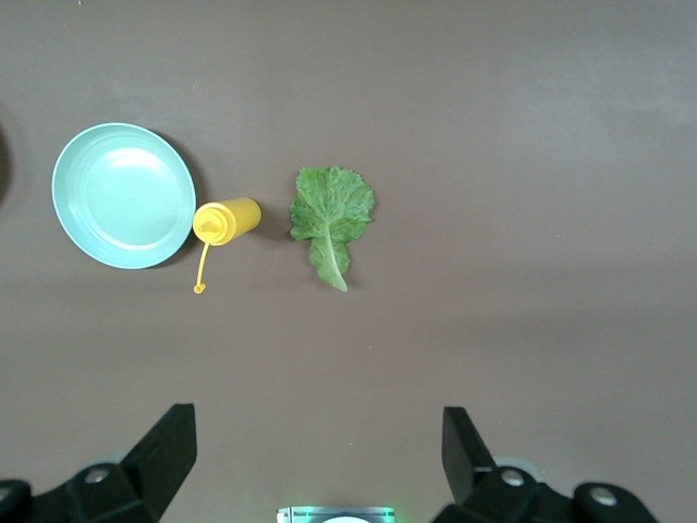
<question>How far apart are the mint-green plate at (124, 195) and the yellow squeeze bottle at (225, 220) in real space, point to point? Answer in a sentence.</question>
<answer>Measured in 3D, the distance from the mint-green plate at (124, 195) to the yellow squeeze bottle at (225, 220) is 236 millimetres.</answer>
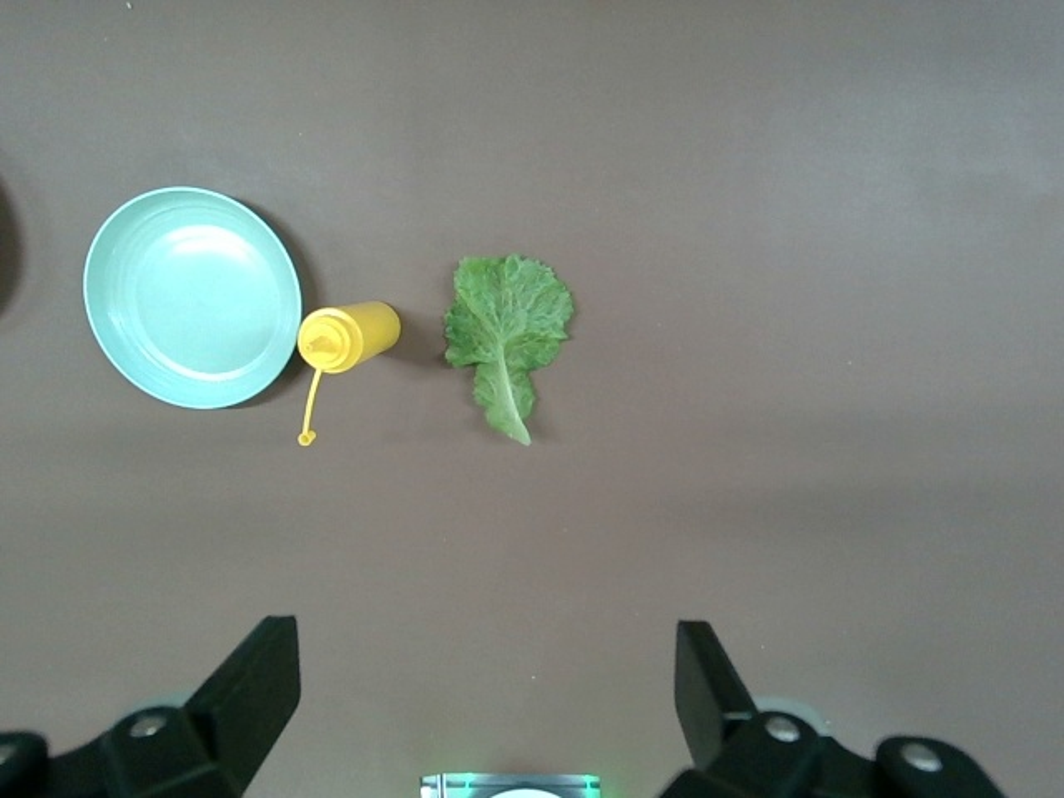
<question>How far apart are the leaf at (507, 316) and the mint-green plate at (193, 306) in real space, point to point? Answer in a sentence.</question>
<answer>Measured in 3D, the distance from the leaf at (507, 316) to the mint-green plate at (193, 306) is 295 millimetres.</answer>
